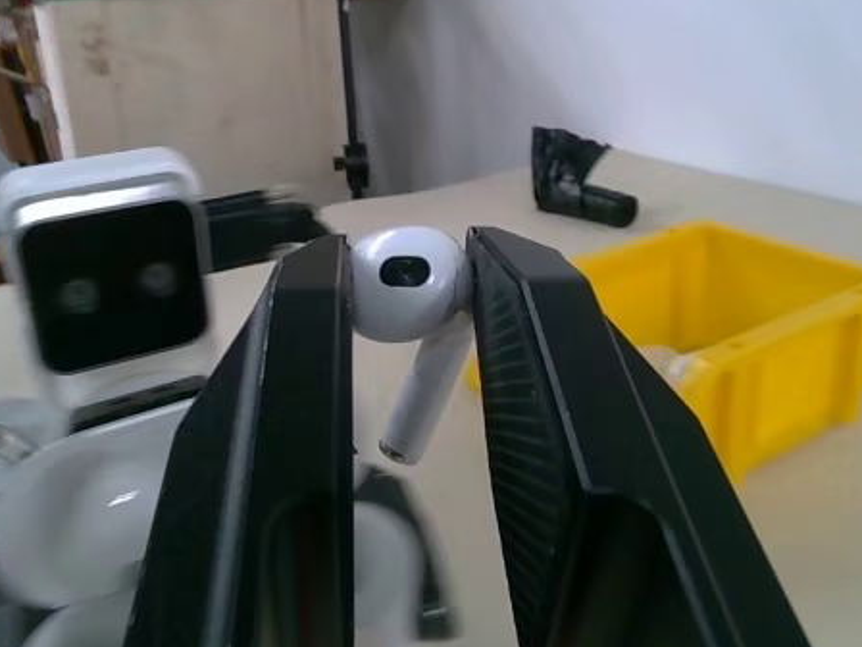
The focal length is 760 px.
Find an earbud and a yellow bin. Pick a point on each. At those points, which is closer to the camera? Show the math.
Earbud: pixel (408, 270), depth ≈ 10.2 cm
Yellow bin: pixel (705, 307), depth ≈ 48.6 cm
Comparison: 10.2 < 48.6
Closer to the camera: earbud
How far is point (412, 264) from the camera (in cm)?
10.2
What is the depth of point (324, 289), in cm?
7.9
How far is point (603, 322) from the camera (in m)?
0.074
